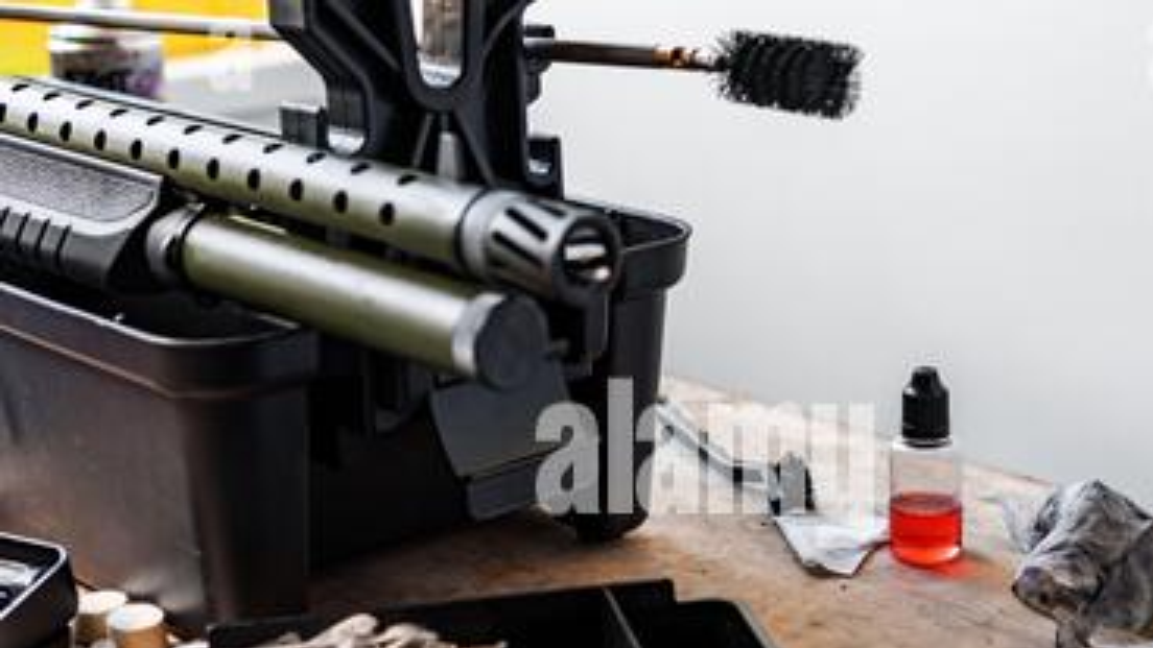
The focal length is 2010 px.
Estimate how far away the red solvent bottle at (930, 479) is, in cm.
110.6
